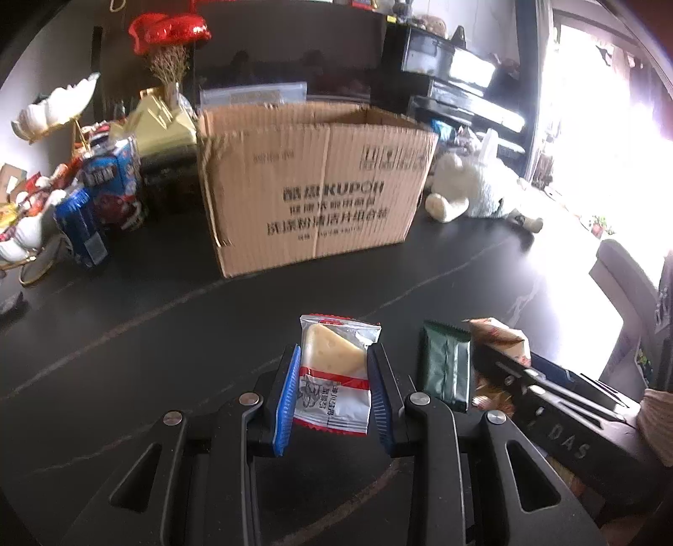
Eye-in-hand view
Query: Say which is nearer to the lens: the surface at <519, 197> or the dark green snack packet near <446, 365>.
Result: the dark green snack packet near <446, 365>
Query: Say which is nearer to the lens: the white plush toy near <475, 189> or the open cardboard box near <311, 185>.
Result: the open cardboard box
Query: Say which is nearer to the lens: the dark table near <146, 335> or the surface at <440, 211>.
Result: the dark table near <146, 335>
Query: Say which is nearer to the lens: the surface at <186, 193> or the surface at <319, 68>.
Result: the surface at <186, 193>
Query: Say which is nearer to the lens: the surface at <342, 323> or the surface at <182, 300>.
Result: the surface at <342, 323>
